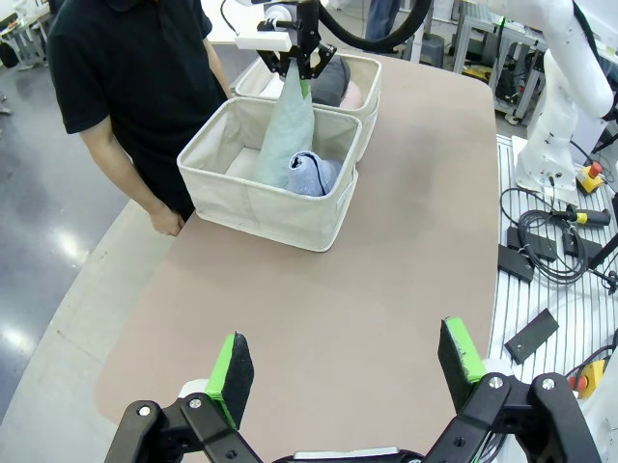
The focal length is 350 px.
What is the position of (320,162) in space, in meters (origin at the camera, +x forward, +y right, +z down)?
(0.558, 0.021, -0.117)

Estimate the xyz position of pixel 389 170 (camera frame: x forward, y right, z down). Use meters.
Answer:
(0.724, 0.176, -0.138)

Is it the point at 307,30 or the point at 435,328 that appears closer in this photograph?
the point at 307,30

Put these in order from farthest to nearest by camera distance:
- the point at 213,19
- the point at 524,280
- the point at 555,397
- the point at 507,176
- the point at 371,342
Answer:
the point at 213,19 → the point at 507,176 → the point at 524,280 → the point at 371,342 → the point at 555,397

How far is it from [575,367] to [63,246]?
7.633 feet

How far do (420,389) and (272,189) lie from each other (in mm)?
377

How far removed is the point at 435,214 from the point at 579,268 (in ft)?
1.564

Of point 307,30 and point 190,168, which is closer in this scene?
point 307,30

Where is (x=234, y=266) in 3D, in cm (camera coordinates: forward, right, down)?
(60.4, -12.8, 5.6)

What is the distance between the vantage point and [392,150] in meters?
0.758

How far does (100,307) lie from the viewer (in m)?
1.470

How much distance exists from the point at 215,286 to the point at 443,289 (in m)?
0.392

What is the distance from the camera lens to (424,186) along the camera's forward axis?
0.697m

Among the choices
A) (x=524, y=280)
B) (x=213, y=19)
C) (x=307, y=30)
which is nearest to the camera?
(x=307, y=30)

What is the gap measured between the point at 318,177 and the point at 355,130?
14.3 centimetres

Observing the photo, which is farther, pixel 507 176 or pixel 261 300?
pixel 507 176

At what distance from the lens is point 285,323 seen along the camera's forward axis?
0.545m

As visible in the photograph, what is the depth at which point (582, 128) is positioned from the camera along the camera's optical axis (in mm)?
1643

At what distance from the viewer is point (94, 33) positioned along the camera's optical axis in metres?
0.477

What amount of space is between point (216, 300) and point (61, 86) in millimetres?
509

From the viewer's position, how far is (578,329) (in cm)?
63.7

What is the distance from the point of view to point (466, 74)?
2238 mm

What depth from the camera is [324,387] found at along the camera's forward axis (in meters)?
0.486
